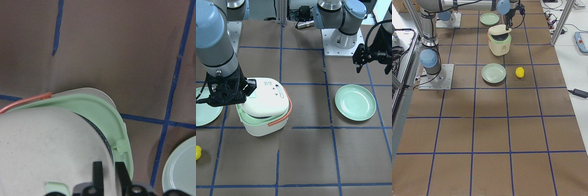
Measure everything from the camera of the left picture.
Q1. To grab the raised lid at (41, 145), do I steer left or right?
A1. Left.

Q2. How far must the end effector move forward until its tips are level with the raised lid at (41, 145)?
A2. 0.04 m.

